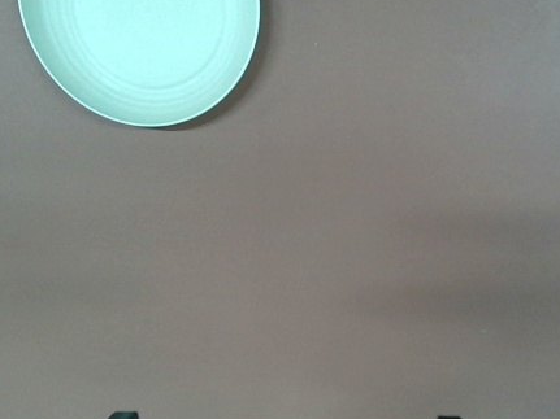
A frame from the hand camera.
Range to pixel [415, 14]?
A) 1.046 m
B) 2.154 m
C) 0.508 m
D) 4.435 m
C)
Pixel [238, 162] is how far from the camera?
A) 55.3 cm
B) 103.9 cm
A)
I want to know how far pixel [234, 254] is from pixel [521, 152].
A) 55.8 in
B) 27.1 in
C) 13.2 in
C)
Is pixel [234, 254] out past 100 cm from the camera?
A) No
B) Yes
A)
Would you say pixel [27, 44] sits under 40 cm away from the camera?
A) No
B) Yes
A)
